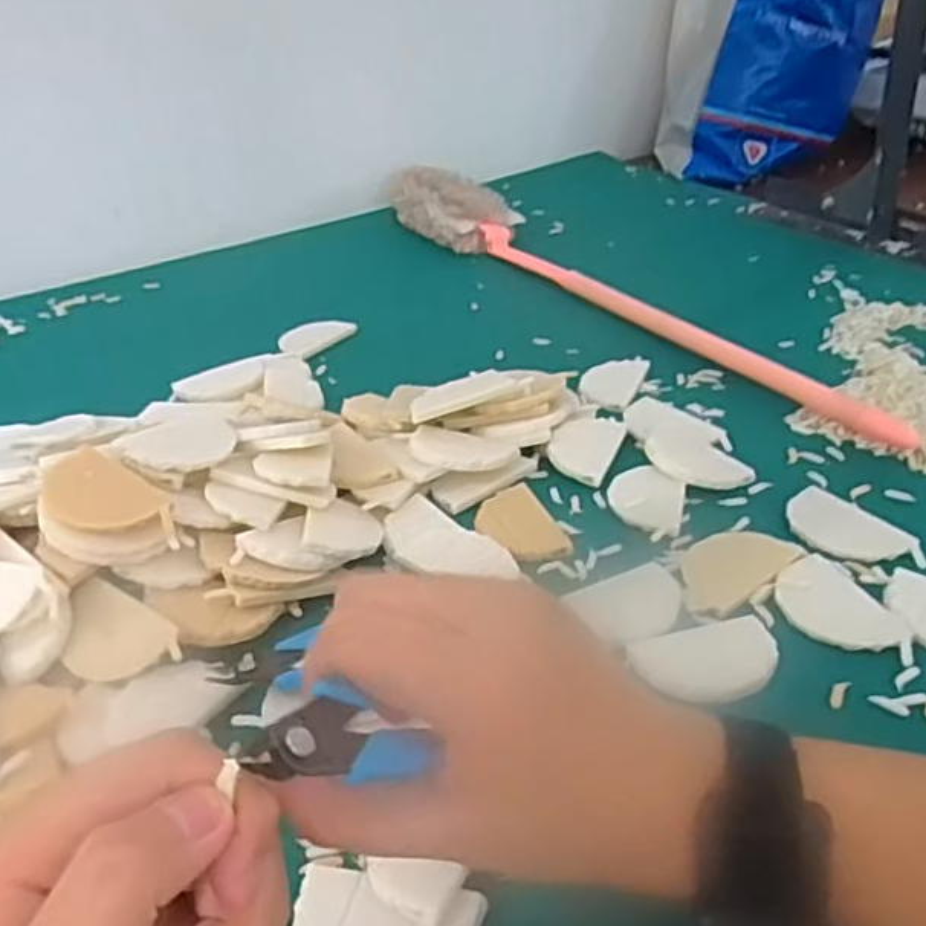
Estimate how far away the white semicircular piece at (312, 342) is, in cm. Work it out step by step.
Edges: (281, 354), (347, 321)
Actual span ≈ 6.2 cm
Apparent span = √((347 - 281)² + (354 - 321)²) = 74 px
Focal length ≈ 860 px
Depth = focal length × actual span / apparent span = 860 × 6.2 / 74 = 72.1 cm
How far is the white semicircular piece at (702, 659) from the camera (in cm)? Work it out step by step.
Edges: (640, 677), (777, 643)
Actual span ≈ 6.6 cm
Apparent span = √((777 - 640)² + (677 - 643)²) = 141 px
Depth = focal length × actual span / apparent span = 860 × 6.6 / 141 = 40.3 cm
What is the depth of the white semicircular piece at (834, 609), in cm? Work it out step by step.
Edges: (807, 555), (910, 648)
Actual span ≈ 6.8 cm
Apparent span = √((910 - 807)² + (648 - 555)²) = 139 px
Depth = focal length × actual span / apparent span = 860 × 6.8 / 139 = 42.1 cm
